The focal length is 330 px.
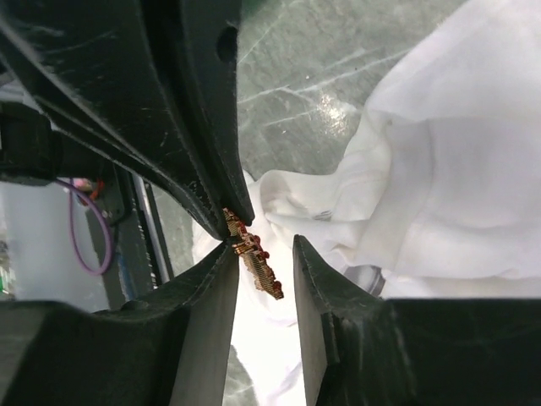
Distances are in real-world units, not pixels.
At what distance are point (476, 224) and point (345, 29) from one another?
7.47 inches

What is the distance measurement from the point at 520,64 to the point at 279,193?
18.4cm

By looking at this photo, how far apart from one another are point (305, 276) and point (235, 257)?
0.044 meters

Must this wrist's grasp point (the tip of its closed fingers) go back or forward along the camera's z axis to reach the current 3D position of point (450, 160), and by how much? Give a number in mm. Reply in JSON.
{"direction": "forward", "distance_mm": 19}

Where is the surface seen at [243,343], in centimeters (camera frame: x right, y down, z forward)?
(-3.2, 13.4, 31.0)

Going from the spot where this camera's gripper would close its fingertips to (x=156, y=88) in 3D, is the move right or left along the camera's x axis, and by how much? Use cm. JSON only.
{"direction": "left", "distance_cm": 2.2}

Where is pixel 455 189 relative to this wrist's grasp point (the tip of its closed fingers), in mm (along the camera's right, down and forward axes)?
(93, -24, 13)

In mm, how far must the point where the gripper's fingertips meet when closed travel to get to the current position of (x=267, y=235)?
131

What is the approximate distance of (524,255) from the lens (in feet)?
0.427

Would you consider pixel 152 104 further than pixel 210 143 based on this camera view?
No

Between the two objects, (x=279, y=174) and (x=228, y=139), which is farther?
(x=279, y=174)

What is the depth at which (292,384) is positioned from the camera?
287 mm

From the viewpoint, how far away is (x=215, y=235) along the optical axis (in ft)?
0.444

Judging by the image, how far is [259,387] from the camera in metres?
0.300

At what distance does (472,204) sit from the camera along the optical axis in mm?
154

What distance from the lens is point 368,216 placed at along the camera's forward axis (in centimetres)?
19.3

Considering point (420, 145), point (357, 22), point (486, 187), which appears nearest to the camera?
point (486, 187)

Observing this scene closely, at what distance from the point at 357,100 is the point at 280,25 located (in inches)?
4.27

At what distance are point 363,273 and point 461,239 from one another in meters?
0.113

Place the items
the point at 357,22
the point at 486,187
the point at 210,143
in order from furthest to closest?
the point at 357,22, the point at 486,187, the point at 210,143

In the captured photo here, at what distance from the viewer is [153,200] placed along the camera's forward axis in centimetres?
42.0

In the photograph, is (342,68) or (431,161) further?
(342,68)

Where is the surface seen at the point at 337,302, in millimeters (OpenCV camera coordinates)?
(14, 23, 76)

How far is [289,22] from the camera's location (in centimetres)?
29.3

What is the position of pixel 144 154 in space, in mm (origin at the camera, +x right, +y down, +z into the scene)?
(-34, -12, 86)

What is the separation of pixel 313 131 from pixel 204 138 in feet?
0.635

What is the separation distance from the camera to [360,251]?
0.606 ft
